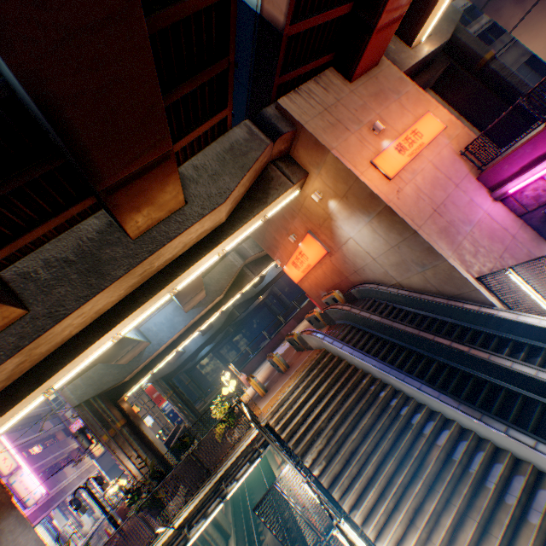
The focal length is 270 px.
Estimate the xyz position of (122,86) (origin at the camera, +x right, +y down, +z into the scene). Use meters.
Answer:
(-2.68, -3.32, 4.86)

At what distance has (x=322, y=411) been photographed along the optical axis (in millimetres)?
10586

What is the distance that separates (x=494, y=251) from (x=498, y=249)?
238 mm

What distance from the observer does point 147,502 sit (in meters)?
10.4

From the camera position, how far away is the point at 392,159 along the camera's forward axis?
1099 centimetres

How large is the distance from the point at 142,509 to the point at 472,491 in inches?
429

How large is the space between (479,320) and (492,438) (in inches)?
169

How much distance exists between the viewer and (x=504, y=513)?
6.38m

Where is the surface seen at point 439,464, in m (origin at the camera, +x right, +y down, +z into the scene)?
(4.71, 5.41, 7.71)

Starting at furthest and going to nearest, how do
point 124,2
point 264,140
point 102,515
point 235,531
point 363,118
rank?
point 102,515 > point 235,531 > point 363,118 > point 264,140 > point 124,2

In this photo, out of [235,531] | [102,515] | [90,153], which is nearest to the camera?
[90,153]

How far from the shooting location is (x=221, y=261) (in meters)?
23.5

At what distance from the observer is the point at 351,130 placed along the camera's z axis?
11.2m

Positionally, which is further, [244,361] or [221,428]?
[244,361]

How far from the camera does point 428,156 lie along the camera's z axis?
37.9 feet

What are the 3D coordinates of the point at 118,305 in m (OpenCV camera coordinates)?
(-5.26, 1.12, 9.27)

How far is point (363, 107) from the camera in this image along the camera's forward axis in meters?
11.7

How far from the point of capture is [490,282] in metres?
10.1

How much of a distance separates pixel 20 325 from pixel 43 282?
4.05 ft

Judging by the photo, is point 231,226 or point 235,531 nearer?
point 231,226

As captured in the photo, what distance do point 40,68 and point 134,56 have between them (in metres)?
1.45

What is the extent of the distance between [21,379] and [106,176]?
22.6 feet

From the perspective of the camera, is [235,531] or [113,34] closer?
[113,34]
